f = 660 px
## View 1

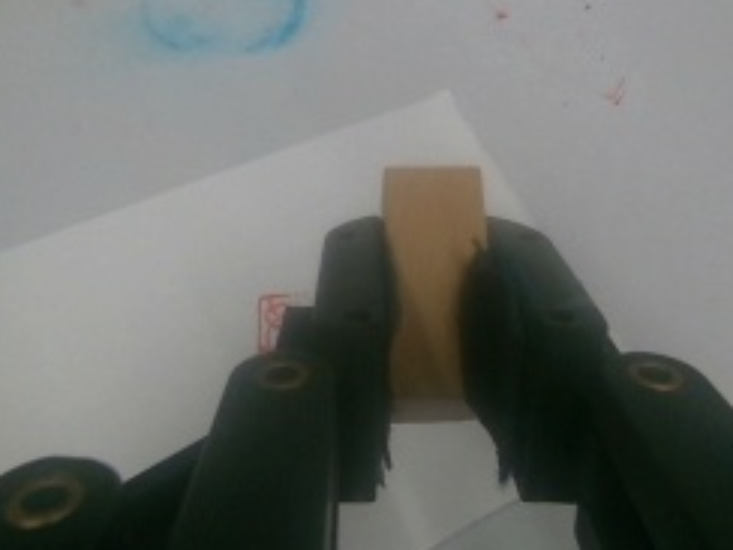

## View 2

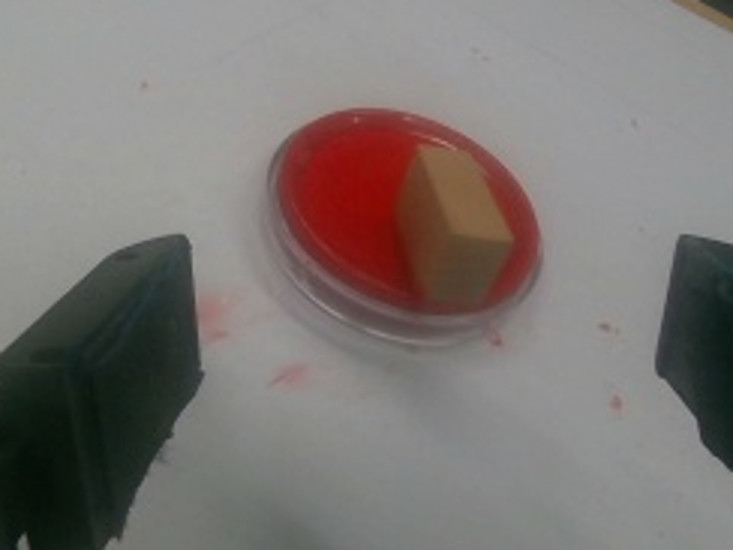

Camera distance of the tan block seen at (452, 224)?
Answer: 14.3 cm.
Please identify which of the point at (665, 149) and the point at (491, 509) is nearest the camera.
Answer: The point at (491, 509).
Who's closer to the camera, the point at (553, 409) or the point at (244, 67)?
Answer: The point at (553, 409).
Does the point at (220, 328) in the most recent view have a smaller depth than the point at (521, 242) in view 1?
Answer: No.
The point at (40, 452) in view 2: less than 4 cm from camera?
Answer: No.
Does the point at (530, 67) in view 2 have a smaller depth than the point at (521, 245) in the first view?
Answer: No.
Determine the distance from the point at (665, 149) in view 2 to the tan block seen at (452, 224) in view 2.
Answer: 17.4 cm.
